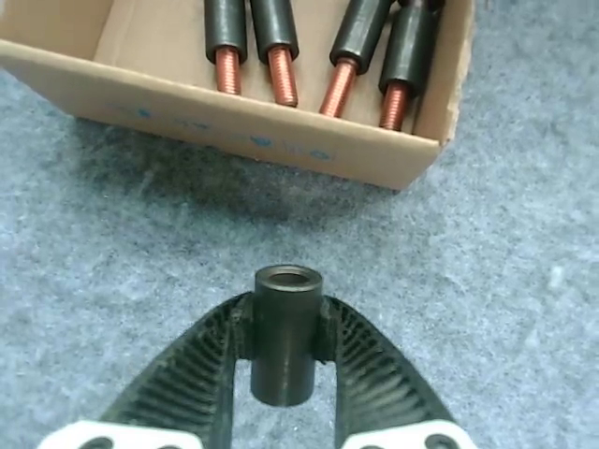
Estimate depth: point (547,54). Approximately 7.6 inches
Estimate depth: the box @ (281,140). Approximately 6.0 inches
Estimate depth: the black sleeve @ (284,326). Approximately 4.4 inches
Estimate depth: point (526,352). Approximately 6.7 inches
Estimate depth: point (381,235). Approximately 7.1 inches
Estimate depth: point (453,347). Approximately 6.7 inches
